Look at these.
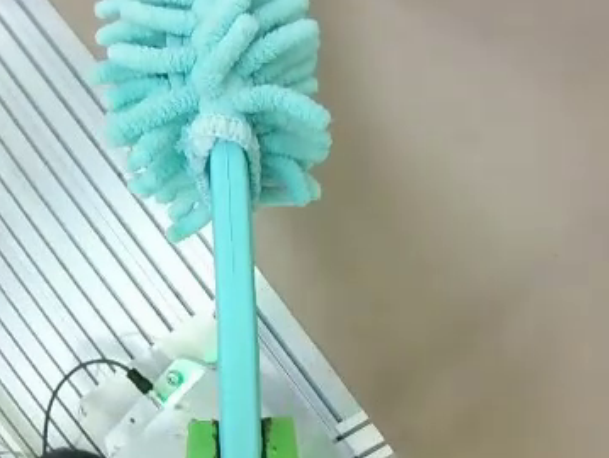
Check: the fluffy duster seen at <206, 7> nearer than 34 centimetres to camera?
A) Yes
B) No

A

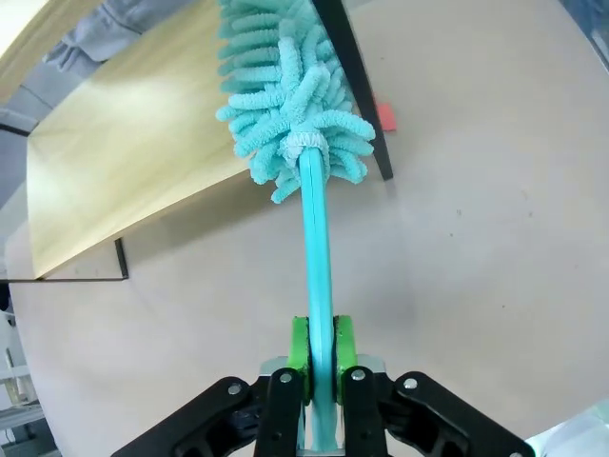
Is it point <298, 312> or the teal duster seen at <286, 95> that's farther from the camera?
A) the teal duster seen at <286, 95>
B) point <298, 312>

B

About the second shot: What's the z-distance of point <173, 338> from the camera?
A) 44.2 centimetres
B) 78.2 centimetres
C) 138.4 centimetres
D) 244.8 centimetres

A

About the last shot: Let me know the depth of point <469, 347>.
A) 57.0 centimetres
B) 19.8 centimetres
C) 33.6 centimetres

C

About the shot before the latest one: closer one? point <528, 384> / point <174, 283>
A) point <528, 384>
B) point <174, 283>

A

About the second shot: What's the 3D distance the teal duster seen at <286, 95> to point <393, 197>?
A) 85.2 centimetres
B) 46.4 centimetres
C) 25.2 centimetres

C

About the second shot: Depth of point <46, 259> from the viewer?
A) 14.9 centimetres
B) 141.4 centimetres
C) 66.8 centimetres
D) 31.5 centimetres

D

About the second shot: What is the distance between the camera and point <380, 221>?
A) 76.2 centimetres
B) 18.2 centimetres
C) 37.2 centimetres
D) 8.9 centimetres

C

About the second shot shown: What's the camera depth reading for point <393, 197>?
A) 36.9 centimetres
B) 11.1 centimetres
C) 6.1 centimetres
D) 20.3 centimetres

A

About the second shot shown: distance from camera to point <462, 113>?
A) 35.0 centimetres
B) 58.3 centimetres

A

